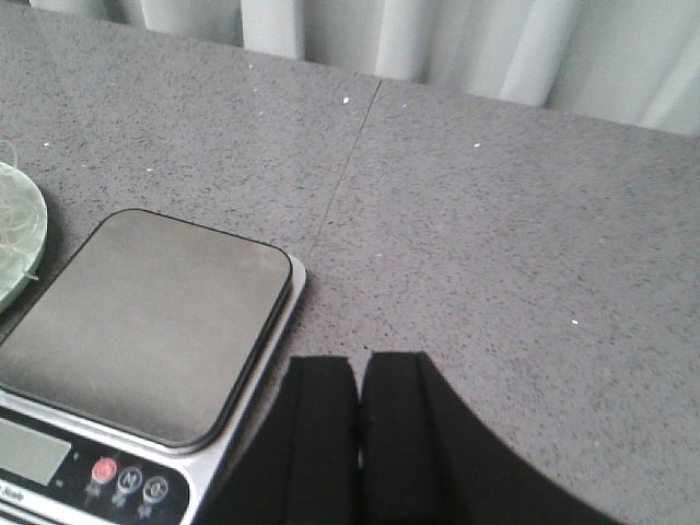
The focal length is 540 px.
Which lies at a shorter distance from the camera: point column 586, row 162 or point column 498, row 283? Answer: Point column 498, row 283.
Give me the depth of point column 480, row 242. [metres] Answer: 0.425 m.
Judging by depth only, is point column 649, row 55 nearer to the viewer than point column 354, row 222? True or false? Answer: False.
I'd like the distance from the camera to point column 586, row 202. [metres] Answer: 0.460 m.
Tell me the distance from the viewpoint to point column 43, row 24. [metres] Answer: 0.587 m.
